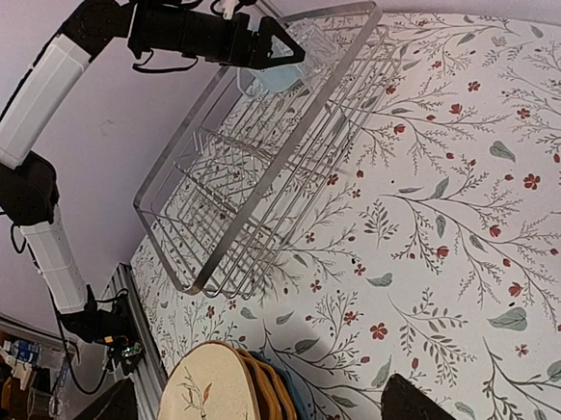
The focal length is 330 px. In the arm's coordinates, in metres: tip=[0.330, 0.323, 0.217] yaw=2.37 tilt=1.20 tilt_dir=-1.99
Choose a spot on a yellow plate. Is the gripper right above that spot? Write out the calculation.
Yellow plate: pixel (208, 419)
Going straight down, the gripper lands at: (430, 399)
Gap right in the image ≈ -0.210 m
Gap up in the image ≈ 0.005 m (measured parallel to the ground, though from here the point appears below the landing spot)
Image right, in the arm's axes = (cos(yaw), sin(yaw)) = (cos(2.37), sin(2.37)) = (-0.717, 0.697)
Image up, in the arm's axes = (-sin(yaw), cos(yaw)) = (-0.697, -0.717)
Move = gap right · image right + gap up · image up = -0.210 · (-0.717, 0.697) + 0.005 · (-0.697, -0.717) = (0.147, -0.150) m
New position = tip + move = (0.330, 0.323) + (0.147, -0.150) = (0.477, 0.173) m
Length of the move = √(0.147² + (-0.150)²) = 0.210 m
Lined up (within 0.02 m)? 0.210 ≥ 0.02, so no
